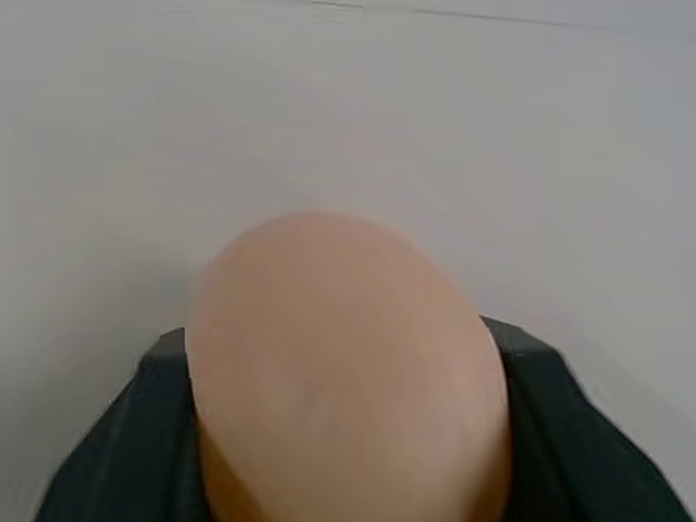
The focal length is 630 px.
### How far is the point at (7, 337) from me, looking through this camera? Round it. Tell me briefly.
The z-distance from the camera to the point at (7, 337) is 10 centimetres.

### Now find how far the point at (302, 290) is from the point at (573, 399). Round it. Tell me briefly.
Measured in 3D, the distance from the point at (573, 399) to the point at (302, 290) is 3 centimetres.

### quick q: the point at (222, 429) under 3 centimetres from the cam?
no

